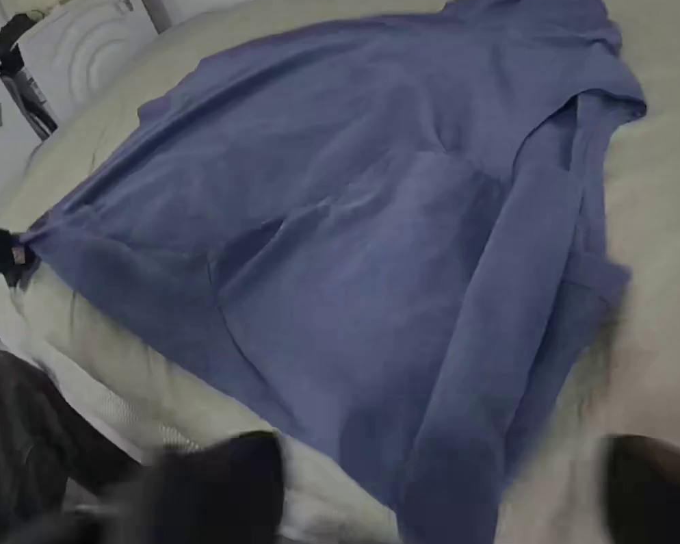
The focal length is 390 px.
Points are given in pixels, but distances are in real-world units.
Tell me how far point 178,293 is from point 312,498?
0.528ft

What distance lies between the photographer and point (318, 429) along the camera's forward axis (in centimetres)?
17.3

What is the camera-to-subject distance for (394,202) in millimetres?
233

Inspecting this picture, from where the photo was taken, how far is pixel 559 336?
14.6 centimetres

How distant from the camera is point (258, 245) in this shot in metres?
0.259

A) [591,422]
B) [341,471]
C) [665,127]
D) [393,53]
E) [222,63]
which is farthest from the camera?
[222,63]

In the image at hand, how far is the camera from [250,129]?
355mm

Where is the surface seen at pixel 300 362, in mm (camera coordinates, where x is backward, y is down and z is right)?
(-197, 46, -21)

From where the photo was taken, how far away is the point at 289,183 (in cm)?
28.8

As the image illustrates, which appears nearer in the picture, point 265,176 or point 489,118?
point 489,118

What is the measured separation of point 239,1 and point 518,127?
4.687 feet

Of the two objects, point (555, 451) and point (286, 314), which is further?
point (286, 314)

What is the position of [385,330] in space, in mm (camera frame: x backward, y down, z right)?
(-187, 28, 22)

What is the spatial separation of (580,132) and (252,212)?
235mm

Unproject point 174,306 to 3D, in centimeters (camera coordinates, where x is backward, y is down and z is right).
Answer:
(-25.6, 2.3, -11.4)

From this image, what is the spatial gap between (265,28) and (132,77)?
0.475m

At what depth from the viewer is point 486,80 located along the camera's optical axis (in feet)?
0.927

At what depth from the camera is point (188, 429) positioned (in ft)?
0.701

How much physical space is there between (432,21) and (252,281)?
0.351m

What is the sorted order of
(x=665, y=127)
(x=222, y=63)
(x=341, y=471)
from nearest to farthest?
(x=341, y=471), (x=665, y=127), (x=222, y=63)

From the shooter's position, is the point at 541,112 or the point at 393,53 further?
the point at 393,53

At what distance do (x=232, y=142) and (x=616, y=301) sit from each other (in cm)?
33.5

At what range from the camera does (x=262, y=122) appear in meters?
0.358
